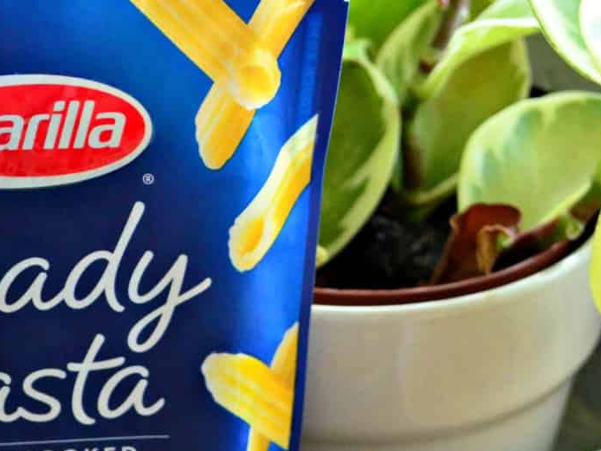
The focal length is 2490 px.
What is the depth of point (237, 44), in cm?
49.0
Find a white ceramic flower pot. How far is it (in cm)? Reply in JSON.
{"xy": [424, 445], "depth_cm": 59.3}
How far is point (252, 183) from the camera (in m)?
0.506
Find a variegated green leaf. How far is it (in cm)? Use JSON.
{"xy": [357, 153], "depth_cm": 60.2}
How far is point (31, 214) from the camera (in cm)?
49.9
